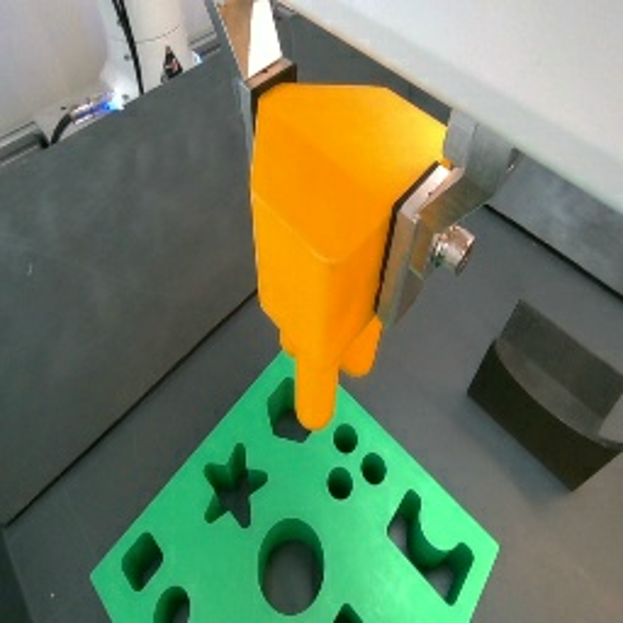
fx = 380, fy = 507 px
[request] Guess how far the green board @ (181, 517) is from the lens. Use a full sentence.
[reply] The green board @ (181, 517) has a depth from the camera of 31.1cm.
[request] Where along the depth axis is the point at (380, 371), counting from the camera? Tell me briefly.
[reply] From the lens, the point at (380, 371) is about 43.4cm away.
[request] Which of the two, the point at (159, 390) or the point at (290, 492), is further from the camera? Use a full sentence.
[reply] Of the point at (159, 390) and the point at (290, 492), the camera is farther from the point at (159, 390).
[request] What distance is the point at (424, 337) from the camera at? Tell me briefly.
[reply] The depth at the point at (424, 337) is 45.7cm.
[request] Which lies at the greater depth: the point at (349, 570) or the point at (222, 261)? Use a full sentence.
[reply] Between the point at (349, 570) and the point at (222, 261), the object deeper in the scene is the point at (222, 261).
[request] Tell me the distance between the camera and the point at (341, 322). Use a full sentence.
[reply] Along the camera's viewing axis, the point at (341, 322) is 12.8cm out.
